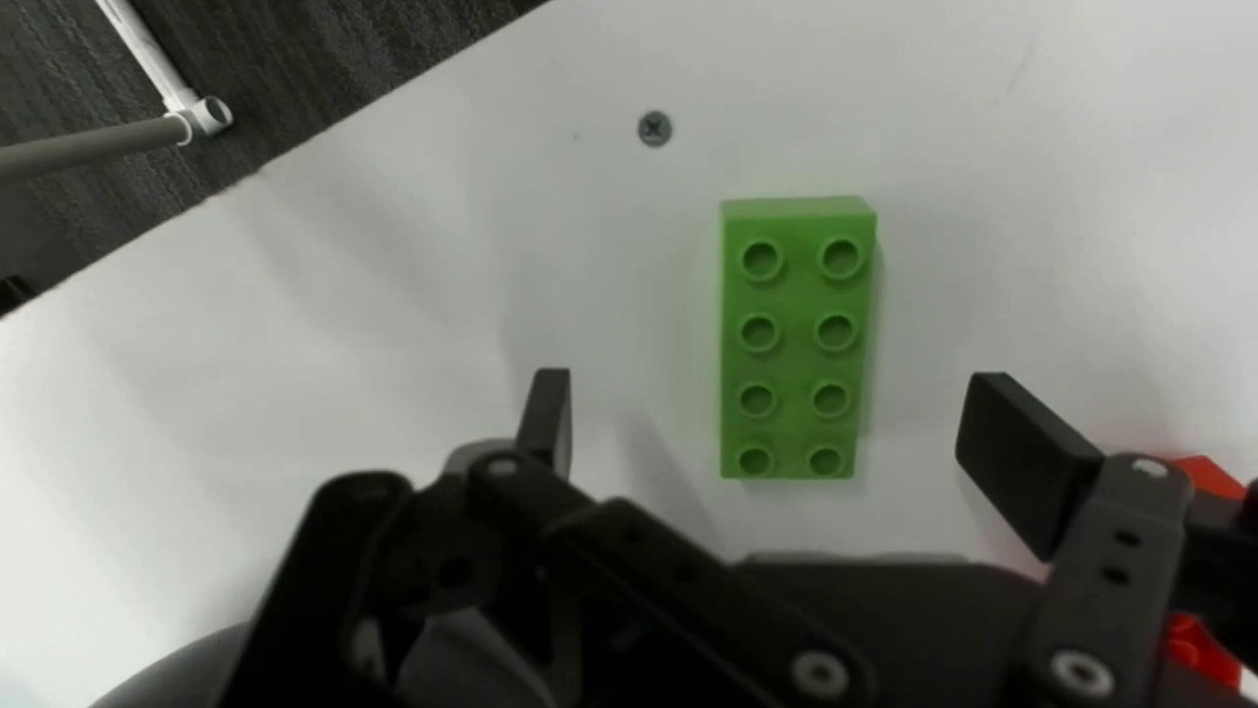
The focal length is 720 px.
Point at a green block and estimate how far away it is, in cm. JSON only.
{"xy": [799, 345], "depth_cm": 16.3}
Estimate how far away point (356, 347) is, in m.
0.193
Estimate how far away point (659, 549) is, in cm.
8.8
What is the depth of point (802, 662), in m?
0.069
